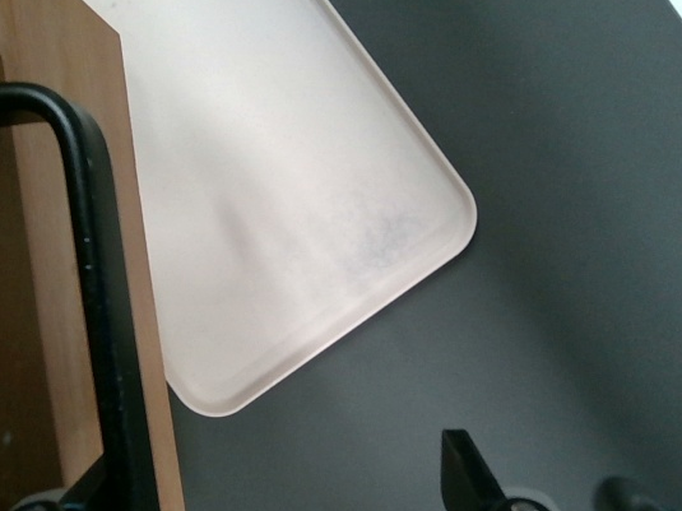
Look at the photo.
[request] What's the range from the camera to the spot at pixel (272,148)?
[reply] 371 millimeters.
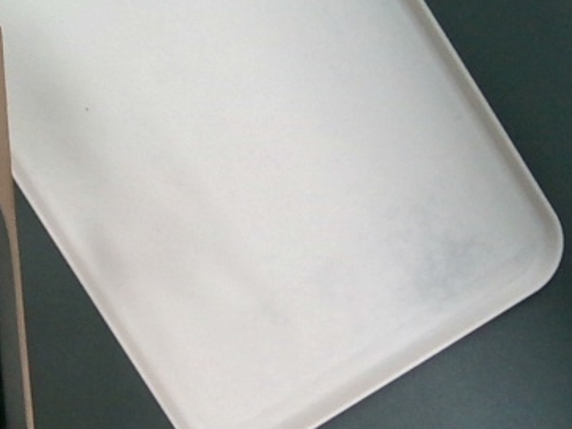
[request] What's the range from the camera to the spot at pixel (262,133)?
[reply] 383 millimeters.
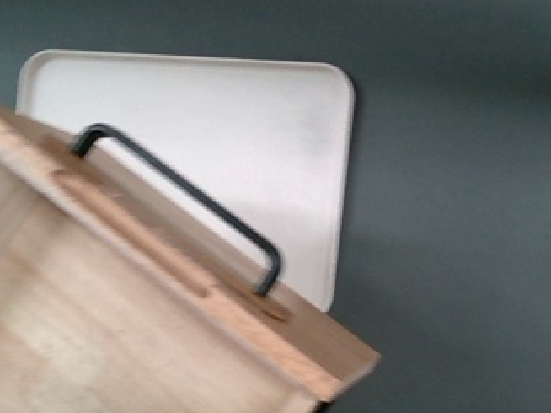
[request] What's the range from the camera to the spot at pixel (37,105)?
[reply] 778 millimeters.
